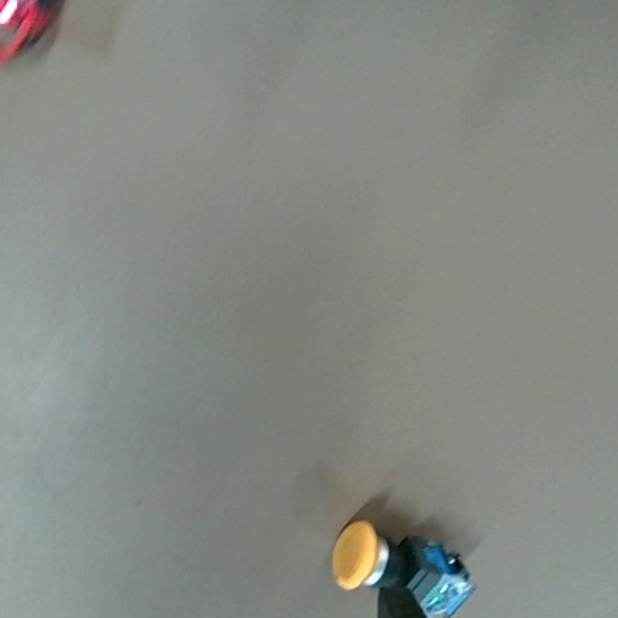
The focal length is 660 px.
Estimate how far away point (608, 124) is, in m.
0.291
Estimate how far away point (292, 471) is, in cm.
37.5
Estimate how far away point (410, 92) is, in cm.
28.4
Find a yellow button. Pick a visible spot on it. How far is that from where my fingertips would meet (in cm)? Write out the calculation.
Where the fingertips would meet: pixel (188, 605), depth: about 16.4 cm
Yellow button: pixel (357, 544), depth: about 37.6 cm
Ahead = object depth - fingertip depth = 37.6 - 16.4 = 21.2 cm
Right of the fingertips: about 8.4 cm
Down from the fingertips: about 4.5 cm
Total distance = sqrt(ahead^2 + right^2 + down^2) = sqrt(21.2^2 + 8.4^2 + 4.5^2) = 23.2 cm
